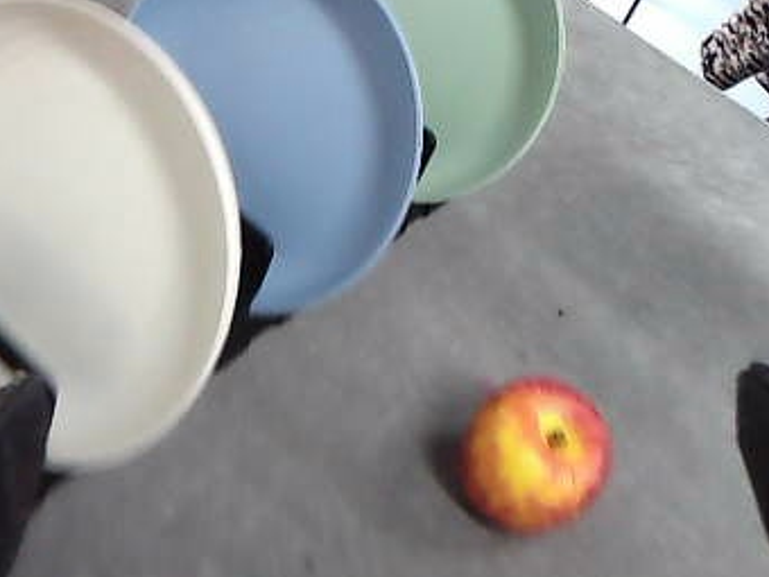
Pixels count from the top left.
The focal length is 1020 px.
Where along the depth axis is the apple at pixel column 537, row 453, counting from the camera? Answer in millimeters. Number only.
502
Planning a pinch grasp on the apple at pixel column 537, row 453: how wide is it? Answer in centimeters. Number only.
7.2
